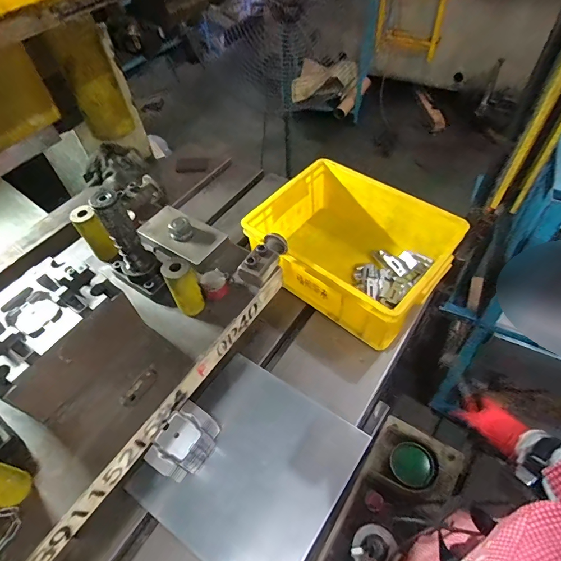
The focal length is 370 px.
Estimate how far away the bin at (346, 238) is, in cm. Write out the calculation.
Endpoints: (279, 188), (431, 293)
Actual size: about 36.4 cm
Apparent size = sqrt((431 - 279)^2 + (293 - 188)^2) = 185 px
Distance from the camera = focal length * actual size / apparent size = 370 * 36.4 / 185 = 72.8 cm
